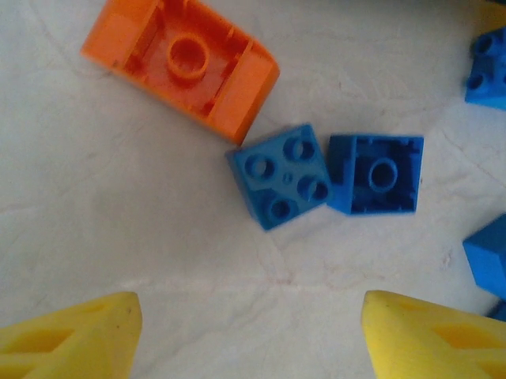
Would shifting the orange brick located at (186,64) a little to the left in the picture bring it closer to the studs-up blue brick located at (282,176) there?
Answer: no
Someone behind the camera has a finger on the studs-up blue brick located at (282,176). Should I tell them to slide it left or right to reach the orange brick located at (186,64)?
Answer: left
Treating the picture as a map oriented with south at the top, which is further south: the studs-up blue brick located at (282,176) or the orange brick located at (186,64)?
Answer: the orange brick
